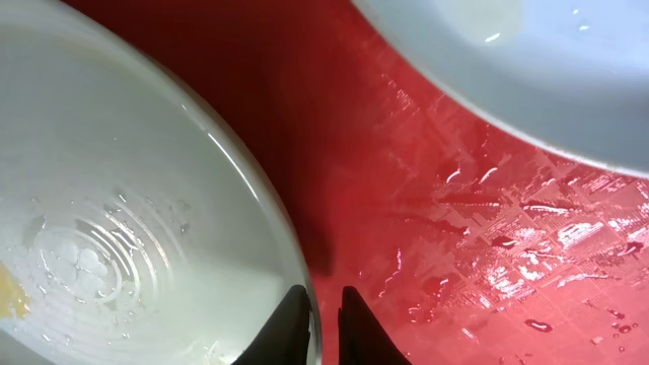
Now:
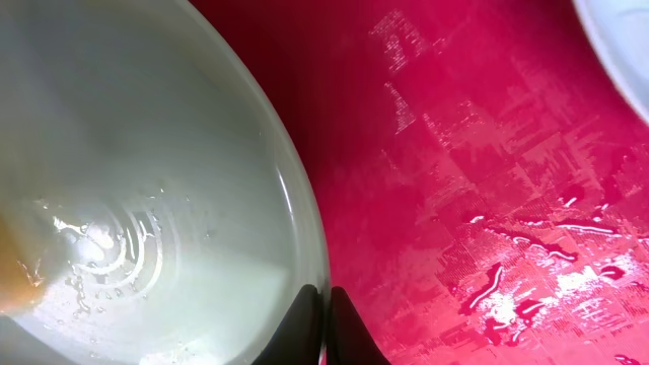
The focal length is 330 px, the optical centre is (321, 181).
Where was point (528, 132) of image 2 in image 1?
[390, 112]
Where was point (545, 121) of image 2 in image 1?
[403, 99]
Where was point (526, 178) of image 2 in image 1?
[400, 159]
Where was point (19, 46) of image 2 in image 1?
out of view
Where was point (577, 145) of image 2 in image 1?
[441, 120]
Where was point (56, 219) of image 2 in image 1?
out of view
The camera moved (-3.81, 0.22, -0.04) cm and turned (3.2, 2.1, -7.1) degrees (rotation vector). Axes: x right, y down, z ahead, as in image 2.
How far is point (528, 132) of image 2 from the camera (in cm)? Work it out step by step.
In image 1: (390, 112)
Lens distortion: small
Without the rotation = (390, 112) rotated by (-3.2, -2.1, 7.1) degrees = (384, 140)
Shift in x = 384 - 528 = -144 px
Pixels from centre = 384 - 321 = 63 px
Depth = (focal length * move right - pixels from centre * move ahead) / shift = (330 * (-3.81) - 63 * (-0.04)) / (-144) = (-1257.3 - (-2.52)) / (-144) = -1254.78 / (-144) = 8.7 cm
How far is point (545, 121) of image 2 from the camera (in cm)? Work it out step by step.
In image 1: (403, 99)
Lens distortion: small
Without the rotation = (403, 99) rotated by (-3.2, -2.1, 7.1) degrees = (398, 129)
Shift in x = 398 - 545 = -147 px
Pixels from centre = 398 - 321 = 77 px
Depth = (focal length * move right - pixels from centre * move ahead) / shift = (330 * (-3.81) - 77 * (-0.04)) / (-147) = (-1257.3 - (-3.08)) / (-147) = -1254.22 / (-147) = 8.5 cm
